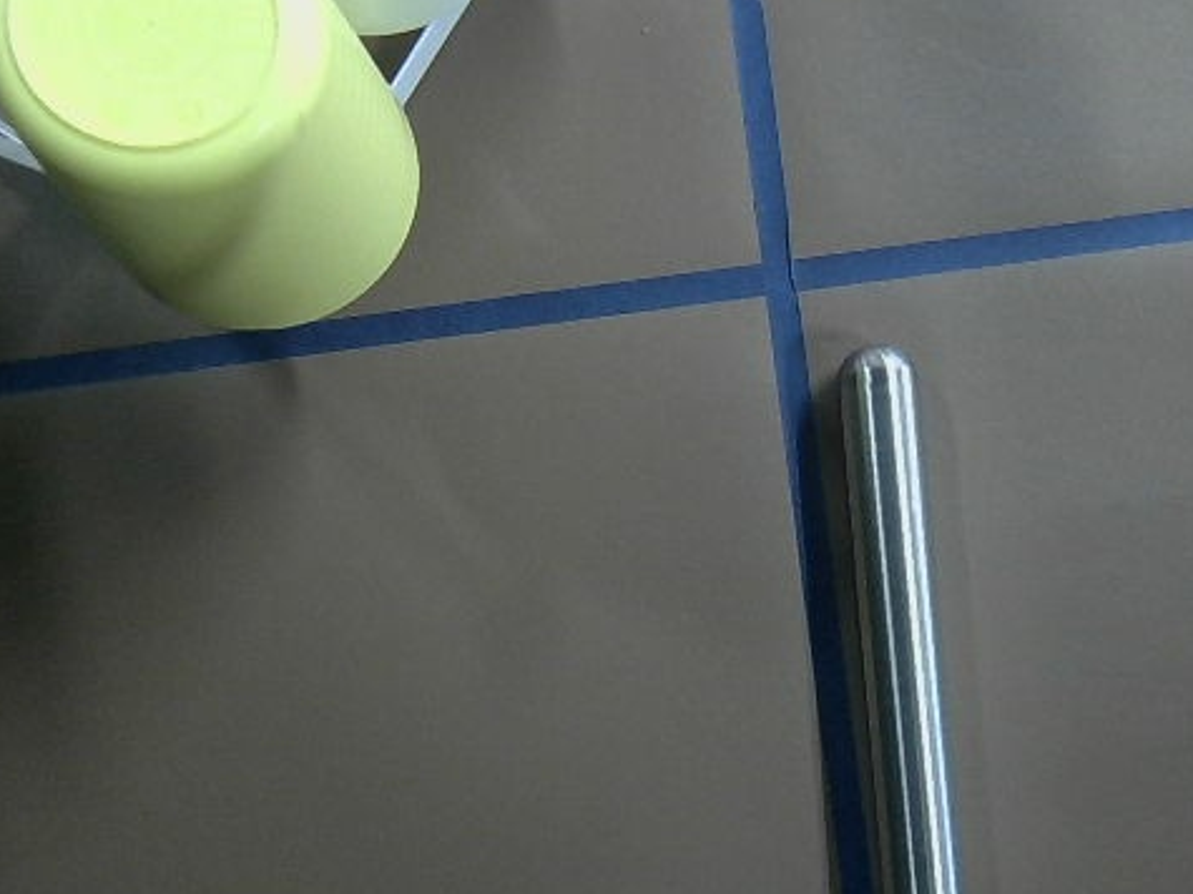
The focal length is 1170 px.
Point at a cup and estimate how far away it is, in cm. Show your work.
Pixel: (184, 81)
Edges: (71, 199), (332, 4)
Size in pixels = √((332 - 71)² + (199 - 4)²) = 326 px
Physical size ≈ 5.9 cm
Depth = focal length × physical size / size in pixels = 1170 × 5.9 / 326 = 21.2 cm
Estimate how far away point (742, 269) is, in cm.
35.4
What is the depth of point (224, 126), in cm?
19.9
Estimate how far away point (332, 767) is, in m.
0.357
